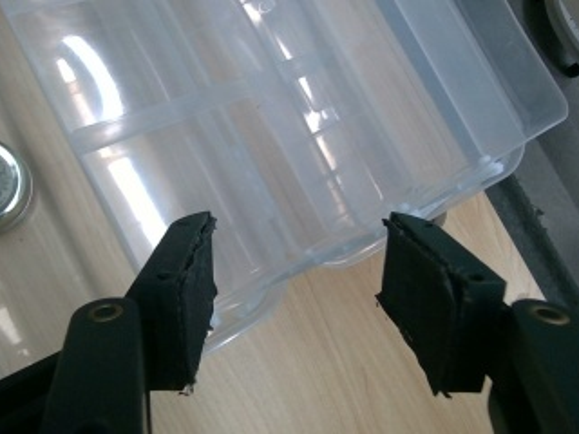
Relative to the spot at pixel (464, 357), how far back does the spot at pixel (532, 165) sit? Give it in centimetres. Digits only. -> 132.6
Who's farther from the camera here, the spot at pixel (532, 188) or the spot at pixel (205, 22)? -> spot at pixel (532, 188)
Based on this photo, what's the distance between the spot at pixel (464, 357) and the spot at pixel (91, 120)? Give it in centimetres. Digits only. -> 32.0
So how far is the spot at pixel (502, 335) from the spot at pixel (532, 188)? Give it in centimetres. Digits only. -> 152.8
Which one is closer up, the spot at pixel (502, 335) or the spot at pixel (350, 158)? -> spot at pixel (502, 335)
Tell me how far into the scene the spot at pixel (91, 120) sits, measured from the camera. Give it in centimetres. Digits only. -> 30.8
